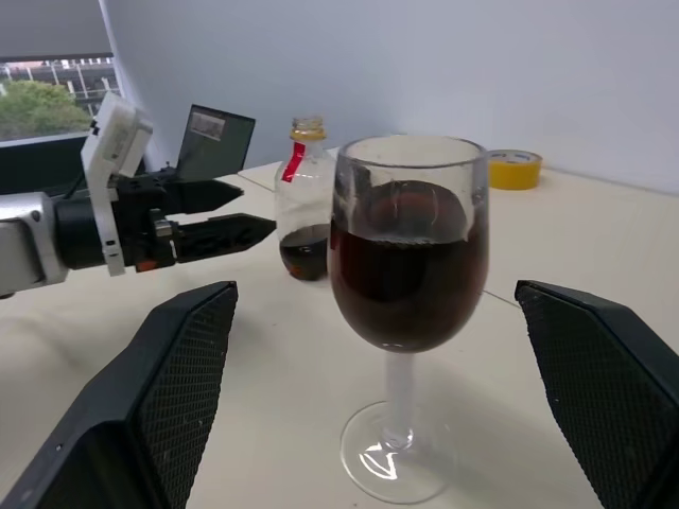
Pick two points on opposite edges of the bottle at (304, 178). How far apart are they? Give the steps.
Actual span: about 14.8 cm
Edge pixels: (297, 277), (309, 118)
Span in the image = sqrt((309 - 297)^2 + (277 - 118)^2) = 159 px
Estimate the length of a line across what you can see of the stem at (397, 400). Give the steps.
Actual span: about 1.5 cm
Edge pixels: (387, 400), (413, 401)
Span in the image = sqrt((413 - 387)^2 + (401 - 400)^2) = 26 px
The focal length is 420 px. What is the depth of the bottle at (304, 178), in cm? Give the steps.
Depth = focal length * actual span / span in the image = 420 * 14.8 / 159 = 39.1 cm
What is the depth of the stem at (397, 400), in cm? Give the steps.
Depth = focal length * actual span / span in the image = 420 * 1.5 / 26 = 24.2 cm
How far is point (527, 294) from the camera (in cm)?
9.9
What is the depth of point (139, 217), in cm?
28.3
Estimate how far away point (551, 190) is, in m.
0.605
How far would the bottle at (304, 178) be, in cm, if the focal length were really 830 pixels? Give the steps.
Depth = focal length * actual span / span in the image = 830 * 14.8 / 159 = 77.3 cm
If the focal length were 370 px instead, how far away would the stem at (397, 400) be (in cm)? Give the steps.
Depth = focal length * actual span / span in the image = 370 * 1.5 / 26 = 21.3 cm
